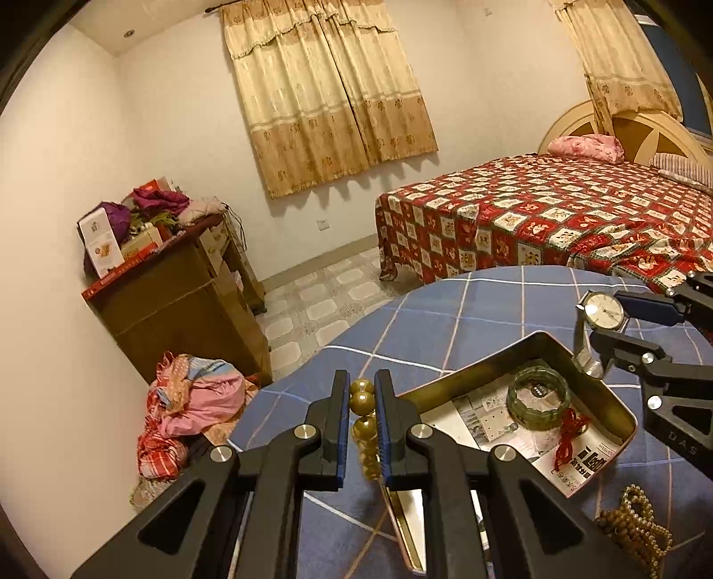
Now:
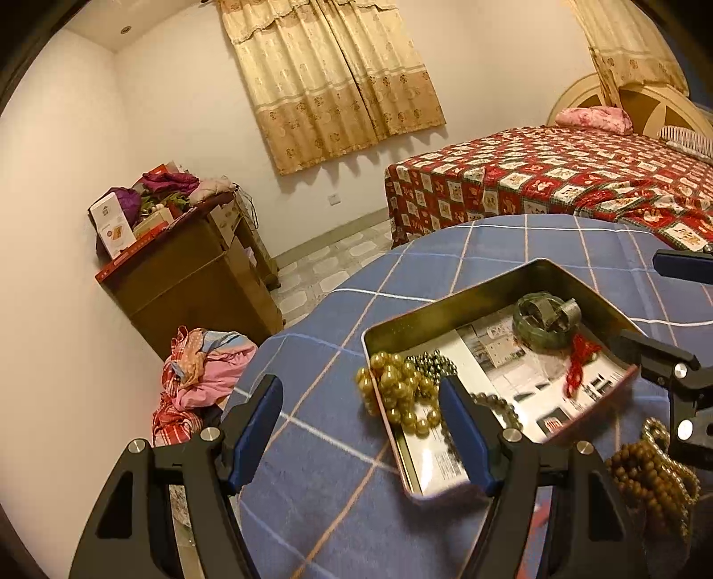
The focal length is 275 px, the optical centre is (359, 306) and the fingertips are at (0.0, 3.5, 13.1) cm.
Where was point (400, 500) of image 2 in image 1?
[400, 567]
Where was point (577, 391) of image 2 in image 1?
[565, 464]
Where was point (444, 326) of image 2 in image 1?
[441, 398]
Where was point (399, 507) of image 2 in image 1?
[398, 570]
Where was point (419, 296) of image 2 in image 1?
[415, 360]
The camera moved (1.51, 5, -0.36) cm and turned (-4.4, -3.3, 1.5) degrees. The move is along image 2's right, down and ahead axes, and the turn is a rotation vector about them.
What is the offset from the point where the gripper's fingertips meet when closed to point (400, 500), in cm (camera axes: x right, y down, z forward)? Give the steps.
Match in image 1: (400, 567)
Lens distortion: too large to triangulate
Depth by eye ~ 15.1 cm
Right of the camera ~ 2.8 cm
Down from the camera ~ 13.1 cm
Offset = (right, down, depth) - fingertips = (2.8, 13.1, 15.1) - (0.0, 3.5, 13.1) = (2.8, 9.6, 2.0) cm
Between the fingers? no
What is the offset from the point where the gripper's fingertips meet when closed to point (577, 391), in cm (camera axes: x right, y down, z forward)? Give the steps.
Match in image 1: (565, 464)
Lens distortion: too large to triangulate
Depth by eye ~ 15.6 cm
Right of the camera ~ 17.0 cm
Down from the camera ~ 6.6 cm
Offset = (right, down, depth) - fingertips = (17.0, 6.6, 15.6) - (0.0, 3.5, 13.1) = (17.0, 3.1, 2.5) cm
Between the fingers? no
